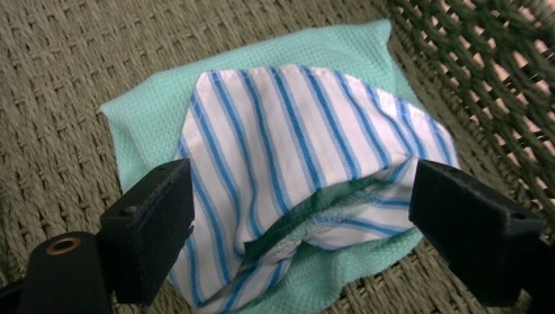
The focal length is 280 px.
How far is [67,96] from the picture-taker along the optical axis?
165 millimetres

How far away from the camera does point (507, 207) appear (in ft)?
0.207

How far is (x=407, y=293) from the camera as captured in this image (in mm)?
144

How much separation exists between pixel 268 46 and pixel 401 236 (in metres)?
0.120

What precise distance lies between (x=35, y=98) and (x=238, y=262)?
0.152 metres

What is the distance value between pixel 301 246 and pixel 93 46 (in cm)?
17.2

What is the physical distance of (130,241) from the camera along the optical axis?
0.205 ft

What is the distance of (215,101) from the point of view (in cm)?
14.6

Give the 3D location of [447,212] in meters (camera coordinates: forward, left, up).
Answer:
(0.078, -0.047, -0.016)

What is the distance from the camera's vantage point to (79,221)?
0.147 m

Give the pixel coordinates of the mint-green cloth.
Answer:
[140, 123]

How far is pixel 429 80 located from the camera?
17.2cm

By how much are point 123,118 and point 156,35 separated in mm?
61

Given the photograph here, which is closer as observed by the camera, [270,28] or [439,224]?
[439,224]

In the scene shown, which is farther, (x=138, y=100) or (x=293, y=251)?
(x=138, y=100)

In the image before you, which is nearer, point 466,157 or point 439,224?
point 439,224

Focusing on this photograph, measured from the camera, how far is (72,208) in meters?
0.148

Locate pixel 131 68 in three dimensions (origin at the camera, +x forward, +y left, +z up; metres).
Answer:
(0.171, 0.088, 0.053)

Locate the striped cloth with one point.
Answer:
(288,143)
